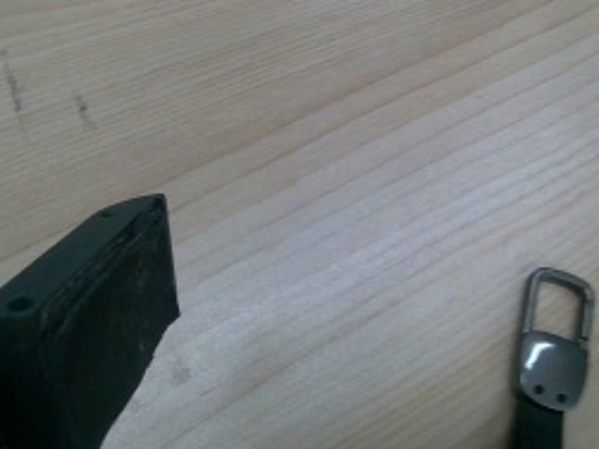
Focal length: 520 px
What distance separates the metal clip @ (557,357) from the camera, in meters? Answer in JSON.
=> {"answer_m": 0.155}
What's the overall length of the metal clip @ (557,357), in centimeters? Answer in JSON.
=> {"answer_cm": 4.2}
